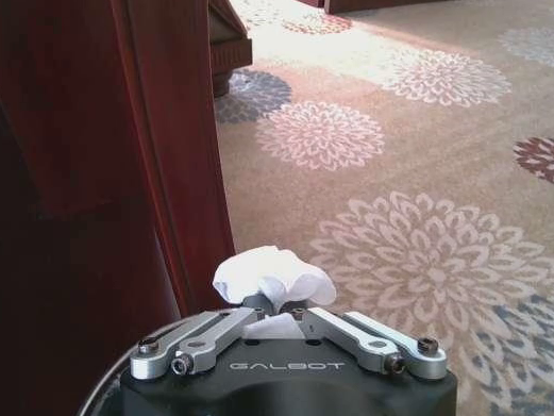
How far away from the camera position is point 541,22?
70.66 inches

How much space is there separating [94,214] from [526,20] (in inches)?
76.33

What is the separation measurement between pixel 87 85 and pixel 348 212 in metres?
0.54

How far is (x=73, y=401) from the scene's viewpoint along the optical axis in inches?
19.38

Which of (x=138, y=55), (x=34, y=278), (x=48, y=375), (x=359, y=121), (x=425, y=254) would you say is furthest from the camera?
(x=359, y=121)

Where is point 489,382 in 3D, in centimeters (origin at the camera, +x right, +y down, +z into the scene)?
(30.2, 24.9, 60.5)

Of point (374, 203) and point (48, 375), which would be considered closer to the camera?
point (48, 375)

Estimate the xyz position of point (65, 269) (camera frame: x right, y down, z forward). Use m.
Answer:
(-0.336, 0.098, 0.637)

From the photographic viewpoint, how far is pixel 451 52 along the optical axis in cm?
152.6

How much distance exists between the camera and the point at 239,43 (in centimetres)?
114.4

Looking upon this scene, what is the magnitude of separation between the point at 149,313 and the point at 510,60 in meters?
1.50

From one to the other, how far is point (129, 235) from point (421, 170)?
66.7cm

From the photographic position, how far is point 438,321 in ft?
2.23

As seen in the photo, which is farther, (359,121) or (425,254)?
(359,121)

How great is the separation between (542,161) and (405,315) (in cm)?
61.8

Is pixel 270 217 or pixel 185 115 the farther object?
pixel 270 217

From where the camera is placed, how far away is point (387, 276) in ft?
2.45

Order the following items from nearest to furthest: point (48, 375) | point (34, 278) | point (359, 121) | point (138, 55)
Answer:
point (138, 55)
point (48, 375)
point (34, 278)
point (359, 121)

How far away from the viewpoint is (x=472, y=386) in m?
0.60

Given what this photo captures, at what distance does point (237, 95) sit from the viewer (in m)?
1.24

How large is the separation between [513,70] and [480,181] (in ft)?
2.26

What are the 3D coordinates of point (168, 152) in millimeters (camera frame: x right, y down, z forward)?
(-95, -48, 358)

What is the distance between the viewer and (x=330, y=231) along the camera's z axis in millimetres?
826
